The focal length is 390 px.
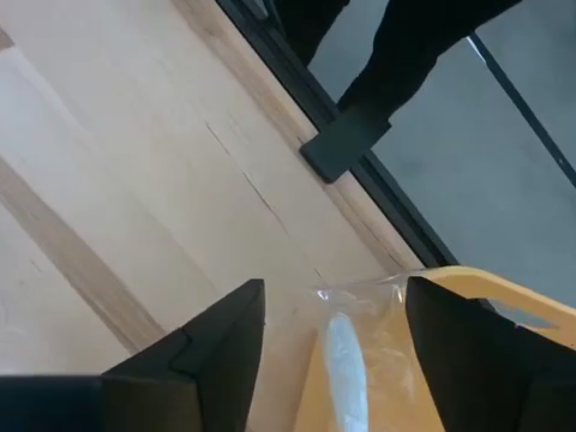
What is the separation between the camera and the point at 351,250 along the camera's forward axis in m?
0.215

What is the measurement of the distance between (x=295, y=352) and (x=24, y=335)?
0.114m

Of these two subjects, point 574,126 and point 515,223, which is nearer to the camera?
point 515,223

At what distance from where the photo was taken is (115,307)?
0.554ft

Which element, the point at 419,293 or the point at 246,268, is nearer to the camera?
the point at 419,293

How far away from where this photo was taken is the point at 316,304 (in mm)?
200

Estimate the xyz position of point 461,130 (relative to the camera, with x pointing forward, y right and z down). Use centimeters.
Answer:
(148.8, 67.8, -33.5)

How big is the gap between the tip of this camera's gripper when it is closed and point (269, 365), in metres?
0.094

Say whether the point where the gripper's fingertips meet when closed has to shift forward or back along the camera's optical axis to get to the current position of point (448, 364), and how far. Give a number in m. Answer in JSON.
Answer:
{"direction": "back", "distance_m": 0.028}

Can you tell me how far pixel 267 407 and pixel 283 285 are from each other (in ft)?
0.187

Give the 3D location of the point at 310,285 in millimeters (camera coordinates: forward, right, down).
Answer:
(202, 12, 36)

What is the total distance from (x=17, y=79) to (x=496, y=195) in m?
1.575

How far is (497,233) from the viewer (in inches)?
54.83

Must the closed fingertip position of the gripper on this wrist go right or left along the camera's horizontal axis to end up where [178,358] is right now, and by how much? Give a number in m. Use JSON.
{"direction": "left", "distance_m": 0.033}

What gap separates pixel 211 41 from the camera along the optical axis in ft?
0.721

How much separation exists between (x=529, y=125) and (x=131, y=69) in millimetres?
1874

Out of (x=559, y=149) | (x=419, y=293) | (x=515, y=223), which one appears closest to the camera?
(x=419, y=293)

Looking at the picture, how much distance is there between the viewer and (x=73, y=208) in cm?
17.4

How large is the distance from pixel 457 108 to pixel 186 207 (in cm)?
156.5

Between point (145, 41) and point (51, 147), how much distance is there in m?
0.074

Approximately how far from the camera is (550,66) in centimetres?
182.2

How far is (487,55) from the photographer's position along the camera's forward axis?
1.667m

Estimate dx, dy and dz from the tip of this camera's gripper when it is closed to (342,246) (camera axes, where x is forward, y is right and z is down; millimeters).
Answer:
(105, 15, -3)

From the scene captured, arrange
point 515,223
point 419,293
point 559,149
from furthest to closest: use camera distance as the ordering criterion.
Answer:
point 559,149 > point 515,223 > point 419,293

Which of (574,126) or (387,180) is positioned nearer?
(387,180)

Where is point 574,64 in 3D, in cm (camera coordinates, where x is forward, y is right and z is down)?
(189.8, 145.6, -77.3)

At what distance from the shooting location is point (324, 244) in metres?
0.210
